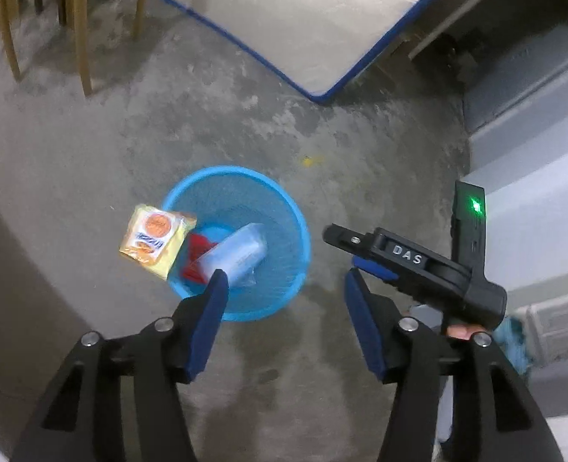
Estimate how far from the lens the spot at [431, 40] is. -> ~130.6 centimeters
Say the depth of the spot at [184, 112]. -> ~65.7 centimeters
depth of the spot at [123, 64] -> ~59.9 centimeters
Is the spot at [459, 105] nearer than 400 centimeters to the camera or not? (Y/N) -> Y
